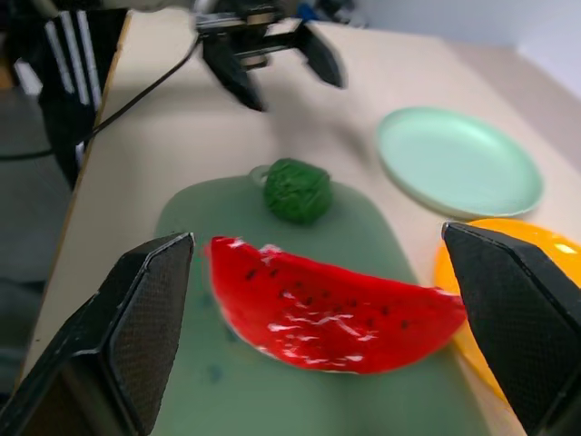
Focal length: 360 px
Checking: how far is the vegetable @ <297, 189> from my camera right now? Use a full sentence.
From where the picture was taken, the vegetable @ <297, 189> is about 28.7 cm away.

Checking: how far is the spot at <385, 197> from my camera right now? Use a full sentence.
From where the picture was taken, the spot at <385, 197> is about 36.5 cm away.

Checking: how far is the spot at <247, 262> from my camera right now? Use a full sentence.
From where the picture was taken, the spot at <247, 262> is about 19.0 cm away.

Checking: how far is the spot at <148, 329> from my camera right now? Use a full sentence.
From where the picture was taken, the spot at <148, 329> is about 6.8 cm away.

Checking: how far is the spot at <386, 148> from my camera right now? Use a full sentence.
From where the picture was taken, the spot at <386, 148> is about 41.8 cm away.

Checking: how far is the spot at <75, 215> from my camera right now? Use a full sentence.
From where the picture was taken, the spot at <75, 215> is about 29.9 cm away.

